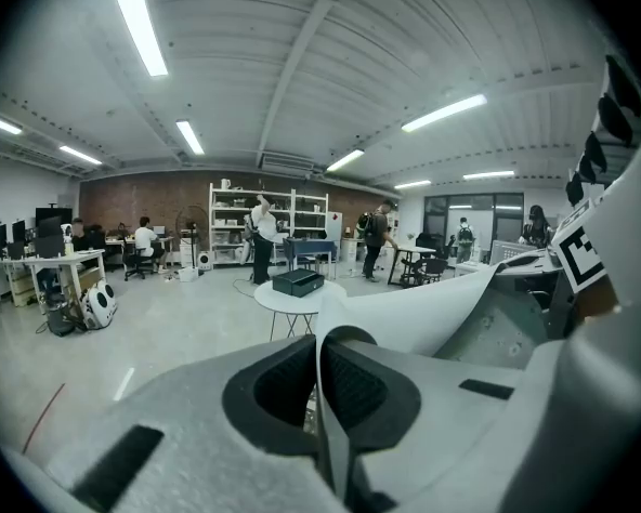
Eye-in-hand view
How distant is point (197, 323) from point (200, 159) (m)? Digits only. 4.12
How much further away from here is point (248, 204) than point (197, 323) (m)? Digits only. 2.37
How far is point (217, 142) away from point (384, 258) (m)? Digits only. 5.07
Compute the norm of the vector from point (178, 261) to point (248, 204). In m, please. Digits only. 2.46
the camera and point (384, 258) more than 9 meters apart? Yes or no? No
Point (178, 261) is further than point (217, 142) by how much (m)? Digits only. 0.77
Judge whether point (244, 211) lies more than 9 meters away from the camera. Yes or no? No
